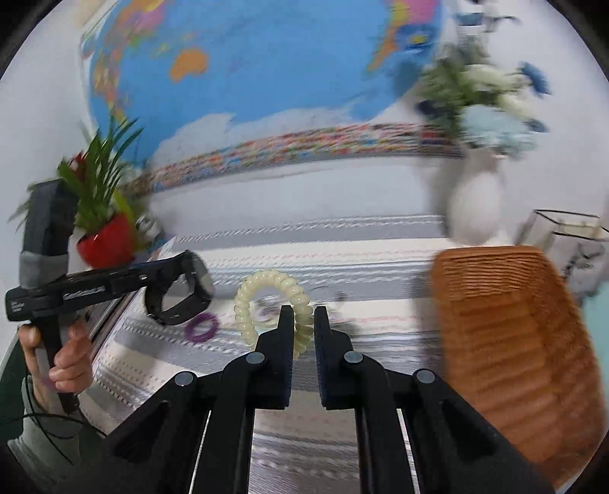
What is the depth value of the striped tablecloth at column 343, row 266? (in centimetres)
35.3 cm
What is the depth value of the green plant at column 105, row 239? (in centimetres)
35.6 cm
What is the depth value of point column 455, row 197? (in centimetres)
29.9 cm
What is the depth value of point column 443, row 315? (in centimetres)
17.6 cm
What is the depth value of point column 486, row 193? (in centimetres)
24.8 cm
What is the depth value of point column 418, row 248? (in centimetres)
34.5 cm
